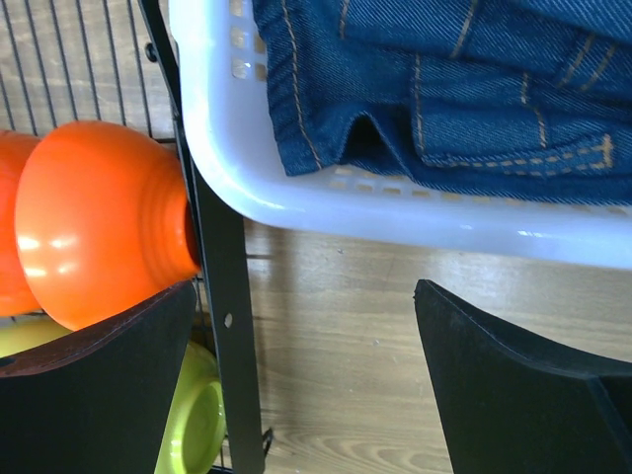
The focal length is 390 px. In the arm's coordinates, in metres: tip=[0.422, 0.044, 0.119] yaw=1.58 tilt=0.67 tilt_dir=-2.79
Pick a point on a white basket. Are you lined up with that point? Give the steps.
White basket: pixel (343, 199)
Going straight down, the gripper lands at: (349, 231)
Gap right in the image: about 0.015 m
Gap up in the image: about 0.035 m
Image right, in the arm's axes = (cos(yaw), sin(yaw)) = (cos(1.58), sin(1.58)) = (-0.009, 1.000)
Image up, in the arm's axes = (-sin(yaw), cos(yaw)) = (-1.000, -0.009)
Move = gap right * image right + gap up * image up = 0.015 * (-0.009, 1.000) + 0.035 * (-1.000, -0.009) = (-0.035, 0.015) m
Target = tip + move = (0.422, 0.044) + (-0.035, 0.015) = (0.387, 0.059) m
Distance to move = sqrt((-0.035)^2 + 0.015^2) = 0.038 m
Lined up (within 0.02 m)? 0.038 >= 0.02, so no
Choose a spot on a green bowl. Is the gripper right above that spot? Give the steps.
Green bowl: pixel (194, 434)
Going straight down, the gripper lands at: (349, 231)
Gap right in the image: about -0.078 m
Gap up in the image: about -0.108 m
Image right, in the arm's axes = (cos(yaw), sin(yaw)) = (cos(1.58), sin(1.58)) = (-0.009, 1.000)
Image up, in the arm's axes = (-sin(yaw), cos(yaw)) = (-1.000, -0.009)
Move = gap right * image right + gap up * image up = -0.078 * (-0.009, 1.000) + (-0.108) * (-1.000, -0.009) = (0.109, -0.077) m
Target = tip + move = (0.422, 0.044) + (0.109, -0.077) = (0.531, -0.033) m
Distance to move = sqrt(0.109^2 + (-0.077)^2) = 0.133 m
Lined up (within 0.02 m)? 0.133 >= 0.02, so no
